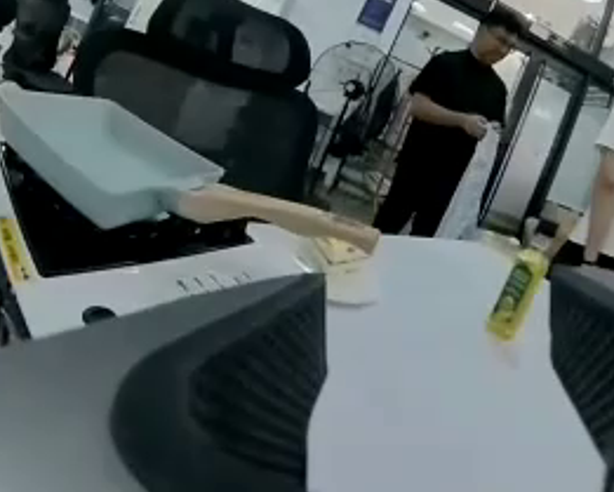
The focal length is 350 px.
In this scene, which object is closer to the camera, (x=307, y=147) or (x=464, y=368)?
(x=464, y=368)

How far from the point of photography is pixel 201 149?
679 millimetres

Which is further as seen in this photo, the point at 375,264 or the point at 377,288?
the point at 375,264

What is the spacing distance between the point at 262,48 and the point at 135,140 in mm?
397

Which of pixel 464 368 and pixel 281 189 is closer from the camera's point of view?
pixel 464 368

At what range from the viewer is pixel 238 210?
0.299m

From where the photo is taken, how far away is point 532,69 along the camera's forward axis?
123.38 inches

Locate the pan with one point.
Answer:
(107, 158)

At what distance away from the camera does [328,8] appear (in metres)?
2.916

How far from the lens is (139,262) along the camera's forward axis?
0.983ft

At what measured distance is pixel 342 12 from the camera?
2.919 metres

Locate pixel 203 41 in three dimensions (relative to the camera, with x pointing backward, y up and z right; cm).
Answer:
(-60.5, 35.1, -21.3)

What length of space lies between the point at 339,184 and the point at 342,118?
695 millimetres

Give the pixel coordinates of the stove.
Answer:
(102, 253)

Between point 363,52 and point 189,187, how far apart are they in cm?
310.6

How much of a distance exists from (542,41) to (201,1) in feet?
13.420

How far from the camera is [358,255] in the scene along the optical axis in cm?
54.1

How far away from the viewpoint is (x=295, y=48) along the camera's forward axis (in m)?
0.702

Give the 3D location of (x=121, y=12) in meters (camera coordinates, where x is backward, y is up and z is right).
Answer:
(-3.424, 2.265, -2.238)
